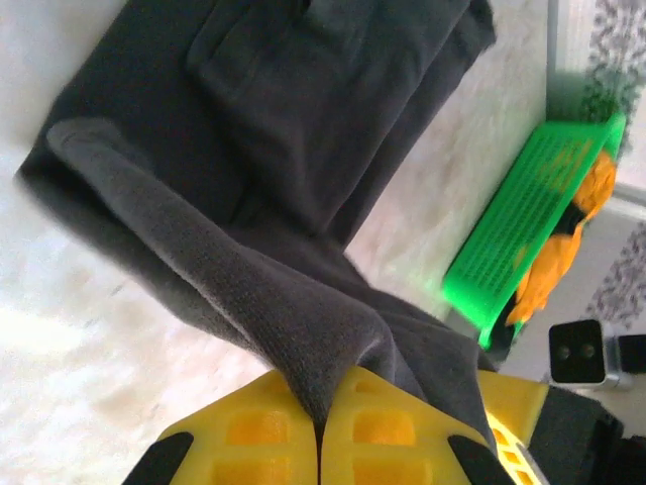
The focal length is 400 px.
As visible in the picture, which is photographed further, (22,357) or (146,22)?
(22,357)

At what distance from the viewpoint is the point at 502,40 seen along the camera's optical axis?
40.2 cm

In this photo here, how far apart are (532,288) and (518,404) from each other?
43.8cm

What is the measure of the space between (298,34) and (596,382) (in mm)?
271

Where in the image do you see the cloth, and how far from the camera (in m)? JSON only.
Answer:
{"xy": [293, 333], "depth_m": 0.083}

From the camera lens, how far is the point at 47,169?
161 mm

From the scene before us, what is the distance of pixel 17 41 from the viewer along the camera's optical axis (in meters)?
0.144

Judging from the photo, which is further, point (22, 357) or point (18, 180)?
point (22, 357)

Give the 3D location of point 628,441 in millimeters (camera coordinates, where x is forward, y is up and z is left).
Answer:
(212, -105, -168)

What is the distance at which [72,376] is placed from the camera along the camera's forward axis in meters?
0.222

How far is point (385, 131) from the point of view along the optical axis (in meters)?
0.269

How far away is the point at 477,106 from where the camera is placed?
430 mm

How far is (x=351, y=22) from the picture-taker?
0.746ft

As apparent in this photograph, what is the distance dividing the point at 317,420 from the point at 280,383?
0.017 metres

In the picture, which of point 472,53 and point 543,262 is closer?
point 472,53

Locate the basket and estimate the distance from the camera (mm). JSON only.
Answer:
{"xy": [525, 222], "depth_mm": 539}

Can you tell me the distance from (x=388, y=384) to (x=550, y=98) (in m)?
0.654

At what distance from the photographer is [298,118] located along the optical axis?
22.9 centimetres

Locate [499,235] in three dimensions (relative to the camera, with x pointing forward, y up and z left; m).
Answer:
(0.558, 0.014, -0.258)
